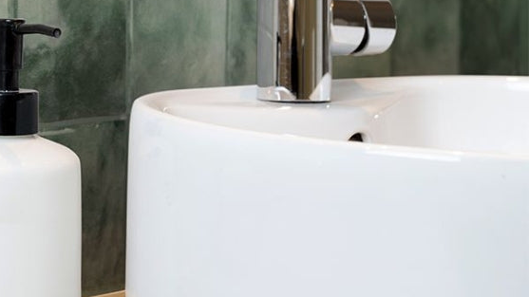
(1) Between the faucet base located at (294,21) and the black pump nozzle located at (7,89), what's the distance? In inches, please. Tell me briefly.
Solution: The distance is about 6.3 inches.
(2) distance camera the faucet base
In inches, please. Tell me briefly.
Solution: I'd say 29.6 inches.
